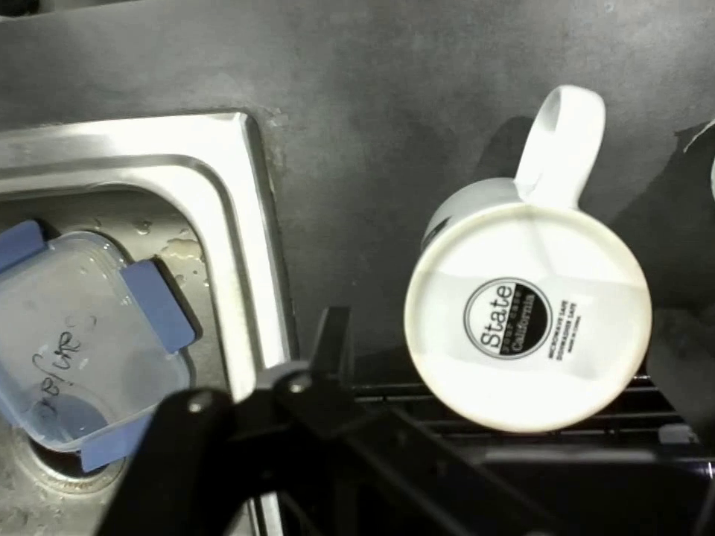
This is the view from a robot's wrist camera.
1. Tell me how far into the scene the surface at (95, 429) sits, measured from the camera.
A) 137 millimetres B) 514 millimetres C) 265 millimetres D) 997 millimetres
B)
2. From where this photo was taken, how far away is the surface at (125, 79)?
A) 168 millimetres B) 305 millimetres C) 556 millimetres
B)
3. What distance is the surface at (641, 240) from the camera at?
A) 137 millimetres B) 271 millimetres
B)
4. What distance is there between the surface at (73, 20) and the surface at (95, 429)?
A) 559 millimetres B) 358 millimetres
B)
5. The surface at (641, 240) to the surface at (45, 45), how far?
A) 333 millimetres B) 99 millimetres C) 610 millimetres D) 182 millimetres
A)
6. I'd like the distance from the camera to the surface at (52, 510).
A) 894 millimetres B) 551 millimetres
B)
